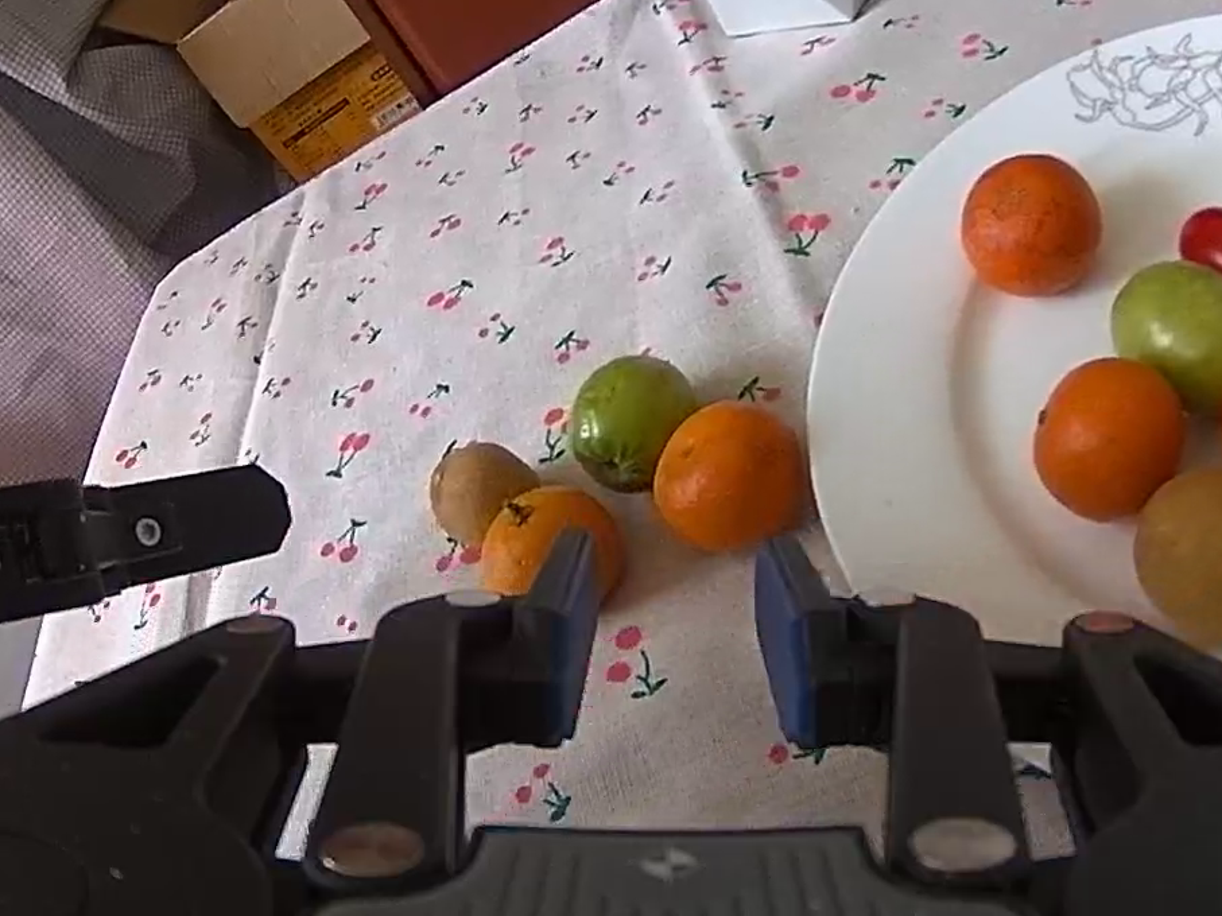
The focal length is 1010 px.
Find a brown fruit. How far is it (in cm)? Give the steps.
Position in the image: (468, 485)
Edge pixels: (438, 527), (510, 450)
Span in the image = sqrt((510 - 438)^2 + (527 - 450)^2) = 105 px
Actual span: about 2.6 cm
Depth = focal length * actual span / span in the image = 1010 * 2.6 / 105 = 25.0 cm
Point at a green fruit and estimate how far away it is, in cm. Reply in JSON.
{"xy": [1186, 319], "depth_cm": 16.8}
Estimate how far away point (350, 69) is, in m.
0.58
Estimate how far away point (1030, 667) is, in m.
0.09
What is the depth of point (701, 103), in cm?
35.2
